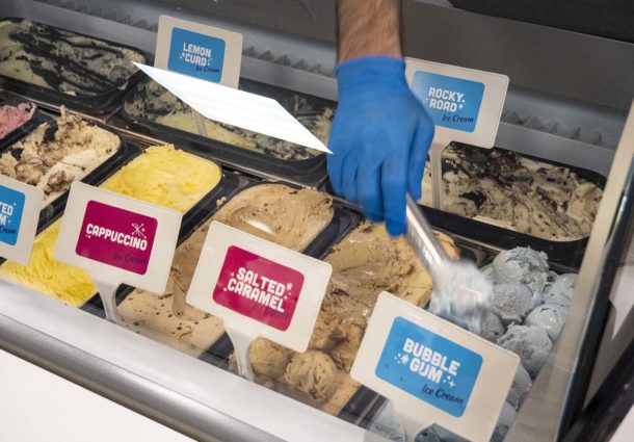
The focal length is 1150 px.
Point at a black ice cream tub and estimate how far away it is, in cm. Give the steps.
Pixel: (229, 150)
Edge pixels: (121, 110), (324, 154)
Span in the image = √((324 - 121)² + (154 - 110)²) = 208 px
Actual span ≈ 27.1 cm
Depth = focal length · actual span / span in the image = 1150 · 27.1 / 208 = 149.8 cm
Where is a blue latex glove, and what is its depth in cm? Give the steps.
Pixel: (378, 138)
Edge pixels: (372, 57), (391, 234)
Span in the image = √((391 - 372)² + (234 - 57)²) = 178 px
Actual span ≈ 19.5 cm
Depth = focal length · actual span / span in the image = 1150 · 19.5 / 178 = 126.0 cm
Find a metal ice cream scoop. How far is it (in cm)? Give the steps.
Pixel: (448, 276)
Edge pixels: (407, 195), (480, 328)
Span in the image = √((480 - 407)² + (328 - 195)²) = 152 px
Actual span ≈ 15.6 cm
Depth = focal length · actual span / span in the image = 1150 · 15.6 / 152 = 118.0 cm
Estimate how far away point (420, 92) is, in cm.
131.5
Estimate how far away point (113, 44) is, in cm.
170.6
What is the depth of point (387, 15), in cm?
136.6
